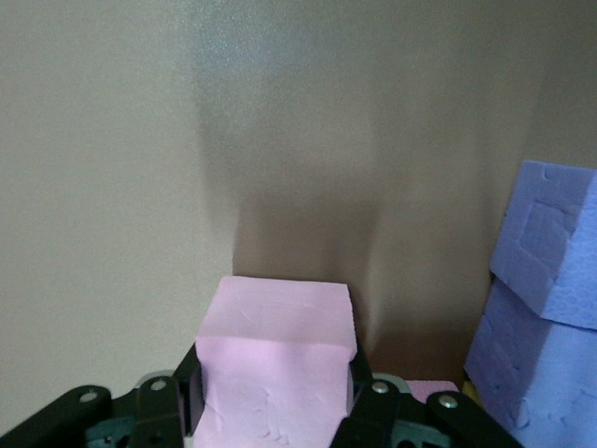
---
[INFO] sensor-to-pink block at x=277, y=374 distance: 13.2 centimetres.
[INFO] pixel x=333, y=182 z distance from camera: 18.2 centimetres.
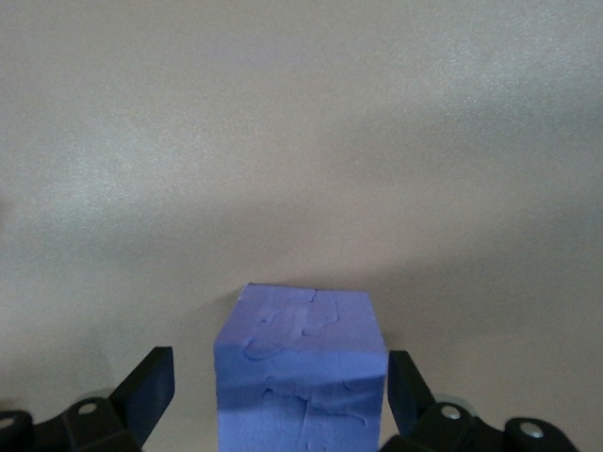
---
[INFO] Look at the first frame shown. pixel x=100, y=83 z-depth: 17.0 centimetres.
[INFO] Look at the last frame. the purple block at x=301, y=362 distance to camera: 12.8 centimetres.
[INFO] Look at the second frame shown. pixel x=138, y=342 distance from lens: 19.7 centimetres.
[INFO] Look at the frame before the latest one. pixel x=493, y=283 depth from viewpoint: 19.4 centimetres.
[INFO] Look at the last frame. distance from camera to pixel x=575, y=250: 17.0 centimetres.
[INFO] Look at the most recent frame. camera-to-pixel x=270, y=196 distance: 17.5 centimetres.
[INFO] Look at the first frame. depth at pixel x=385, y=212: 18.6 centimetres.
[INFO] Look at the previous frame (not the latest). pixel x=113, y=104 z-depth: 17.3 centimetres.
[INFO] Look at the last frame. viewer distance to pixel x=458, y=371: 18.7 centimetres.
